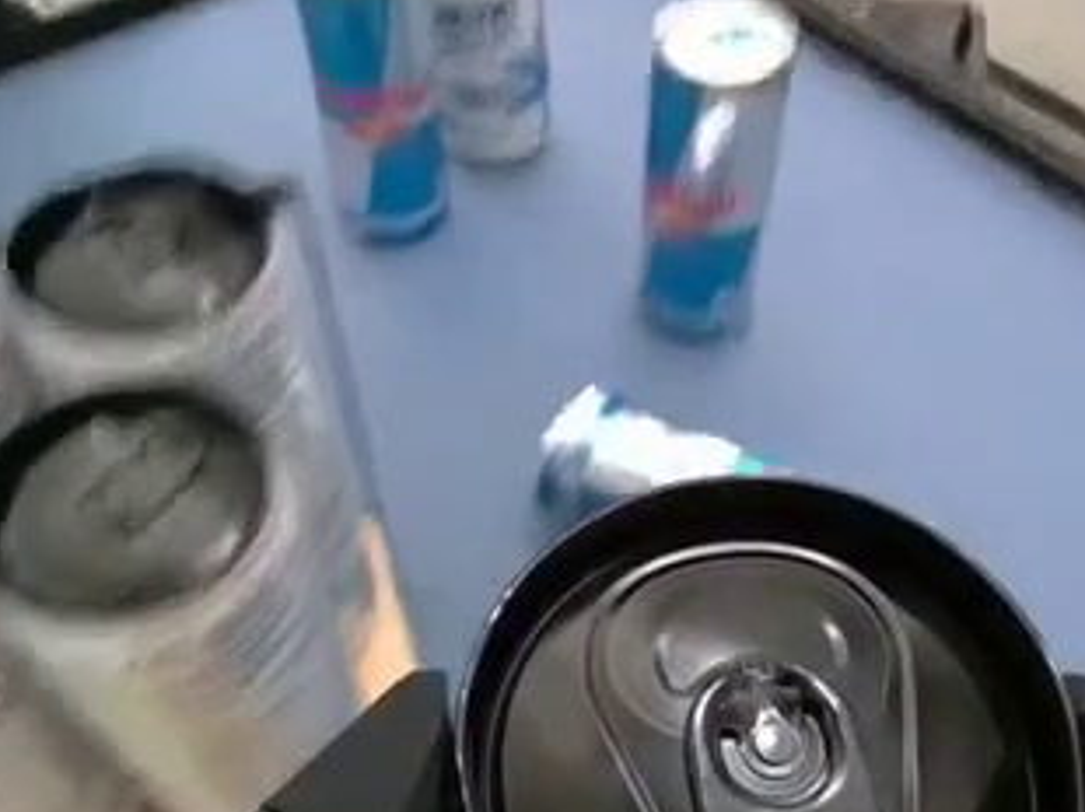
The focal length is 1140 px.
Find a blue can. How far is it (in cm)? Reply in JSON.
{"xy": [344, 22], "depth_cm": 43.0}
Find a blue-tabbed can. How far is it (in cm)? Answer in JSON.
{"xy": [617, 453], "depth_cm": 39.8}
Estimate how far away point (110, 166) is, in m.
0.549
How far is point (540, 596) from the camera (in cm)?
10.5
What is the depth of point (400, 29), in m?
0.439
